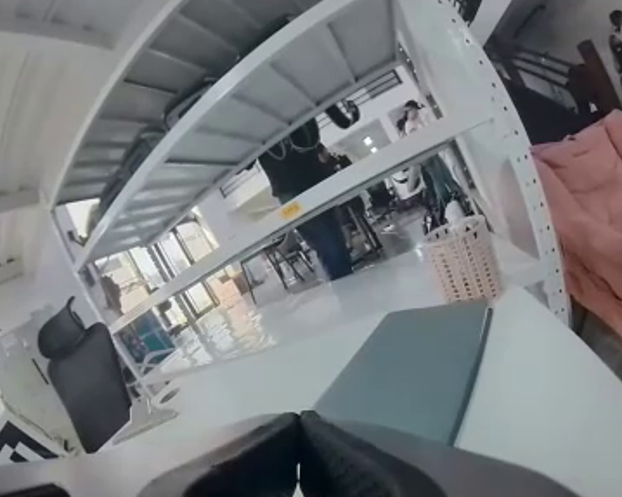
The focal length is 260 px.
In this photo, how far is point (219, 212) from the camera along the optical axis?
21.786 feet

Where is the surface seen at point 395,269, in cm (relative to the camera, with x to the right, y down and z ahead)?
(37.4, 8.7, 113.1)

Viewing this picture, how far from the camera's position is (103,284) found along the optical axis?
1527mm

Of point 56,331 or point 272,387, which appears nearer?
point 272,387

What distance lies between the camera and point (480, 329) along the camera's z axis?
23.7 centimetres

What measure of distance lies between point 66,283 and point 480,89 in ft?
15.316

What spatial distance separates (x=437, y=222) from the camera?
62.87 inches

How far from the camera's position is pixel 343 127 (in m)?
1.266

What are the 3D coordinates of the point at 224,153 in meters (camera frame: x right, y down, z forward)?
(-0.406, -0.461, 1.199)

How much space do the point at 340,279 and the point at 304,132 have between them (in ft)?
2.607

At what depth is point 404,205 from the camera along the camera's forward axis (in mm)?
5253

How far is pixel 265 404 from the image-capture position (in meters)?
0.320

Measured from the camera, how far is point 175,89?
1.150 m

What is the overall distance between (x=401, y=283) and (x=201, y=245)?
6460mm

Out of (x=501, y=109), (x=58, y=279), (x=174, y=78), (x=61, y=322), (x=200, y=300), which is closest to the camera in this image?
(x=501, y=109)

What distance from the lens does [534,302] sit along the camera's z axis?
24.4cm

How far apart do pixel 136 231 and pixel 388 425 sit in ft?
5.531

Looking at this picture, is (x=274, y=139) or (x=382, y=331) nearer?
(x=382, y=331)

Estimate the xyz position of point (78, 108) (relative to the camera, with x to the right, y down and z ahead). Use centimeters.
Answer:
(-190.2, -124.8, 165.2)

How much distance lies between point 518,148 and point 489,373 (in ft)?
1.917

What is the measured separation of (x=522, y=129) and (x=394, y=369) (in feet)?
2.088

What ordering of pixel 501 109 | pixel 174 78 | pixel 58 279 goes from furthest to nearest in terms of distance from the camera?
pixel 58 279 > pixel 174 78 > pixel 501 109

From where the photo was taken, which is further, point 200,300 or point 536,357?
point 200,300
